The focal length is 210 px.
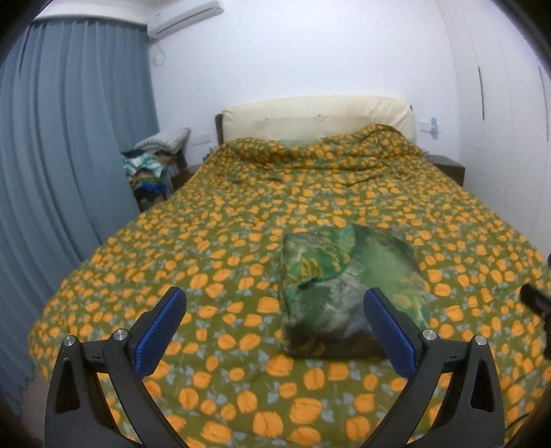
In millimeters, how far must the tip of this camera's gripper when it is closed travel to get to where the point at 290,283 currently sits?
243

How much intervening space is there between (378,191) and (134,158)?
194.3cm

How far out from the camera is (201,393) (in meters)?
0.285

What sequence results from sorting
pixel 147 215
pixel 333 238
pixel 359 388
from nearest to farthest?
pixel 359 388 → pixel 333 238 → pixel 147 215

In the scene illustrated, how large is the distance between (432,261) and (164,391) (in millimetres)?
733

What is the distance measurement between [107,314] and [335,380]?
61.8 centimetres

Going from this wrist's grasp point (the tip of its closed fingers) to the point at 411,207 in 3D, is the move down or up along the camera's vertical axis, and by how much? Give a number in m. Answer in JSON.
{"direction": "up", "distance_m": 0.129}

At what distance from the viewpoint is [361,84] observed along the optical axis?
4.527 feet

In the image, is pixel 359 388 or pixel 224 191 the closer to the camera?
pixel 359 388

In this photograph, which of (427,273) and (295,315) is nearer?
(295,315)

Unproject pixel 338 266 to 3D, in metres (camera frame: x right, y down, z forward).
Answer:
(0.116, 0.066, 0.366)

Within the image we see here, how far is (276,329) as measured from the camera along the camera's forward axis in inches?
16.03

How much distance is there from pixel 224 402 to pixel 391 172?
4.293 ft

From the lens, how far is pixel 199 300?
0.498 meters

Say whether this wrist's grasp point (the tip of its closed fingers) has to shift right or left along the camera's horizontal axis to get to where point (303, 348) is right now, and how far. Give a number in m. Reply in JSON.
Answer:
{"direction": "right", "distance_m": 0.051}

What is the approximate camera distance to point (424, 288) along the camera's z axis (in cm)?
32.2

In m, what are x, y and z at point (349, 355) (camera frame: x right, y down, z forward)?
(0.135, 0.225, 0.315)

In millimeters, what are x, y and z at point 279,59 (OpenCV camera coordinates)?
(40, -1453, 1374)

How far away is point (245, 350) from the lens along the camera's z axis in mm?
368

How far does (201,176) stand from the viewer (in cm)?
152.9

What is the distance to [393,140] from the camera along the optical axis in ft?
4.260

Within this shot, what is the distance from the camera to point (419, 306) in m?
0.289

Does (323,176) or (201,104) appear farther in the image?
(201,104)

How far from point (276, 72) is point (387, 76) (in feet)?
3.233

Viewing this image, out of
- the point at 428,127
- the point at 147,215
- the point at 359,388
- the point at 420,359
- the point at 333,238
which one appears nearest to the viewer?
the point at 420,359

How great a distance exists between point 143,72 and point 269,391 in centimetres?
261.3

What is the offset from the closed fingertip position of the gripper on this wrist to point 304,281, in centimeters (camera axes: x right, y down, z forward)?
(5.3, 5.3, 22.6)
